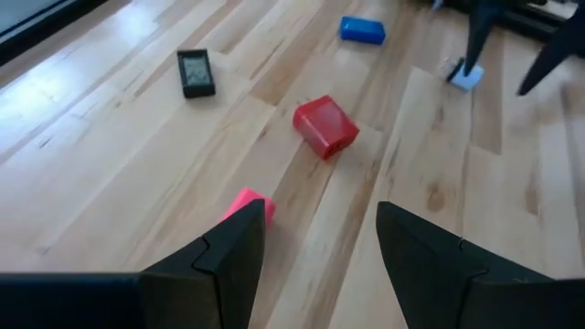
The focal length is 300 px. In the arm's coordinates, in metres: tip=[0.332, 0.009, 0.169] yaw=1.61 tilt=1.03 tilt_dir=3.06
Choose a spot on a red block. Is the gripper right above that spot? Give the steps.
Red block: pixel (325, 127)
Going straight down, the gripper lands at: (266, 313)
Gap right in the picture ≈ 0.045 m
Gap up in the picture ≈ 0.167 m
Picture right, in the arm's axes = (cos(yaw), sin(yaw)) = (cos(1.61), sin(1.61)) = (-0.039, 0.999)
Picture up, in the arm's axes = (-sin(yaw), cos(yaw)) = (-0.999, -0.039)
Move = gap right · picture right + gap up · picture up = 0.045 · (-0.039, 0.999) + 0.167 · (-0.999, -0.039) = (-0.169, 0.038) m
Target = tip + move = (0.332, 0.009) + (-0.169, 0.038) = (0.163, 0.047) m
Length of the move = √((-0.169)² + 0.038²) = 0.173 m
Lined up (within 0.02 m)? 0.173 ≥ 0.02, so no
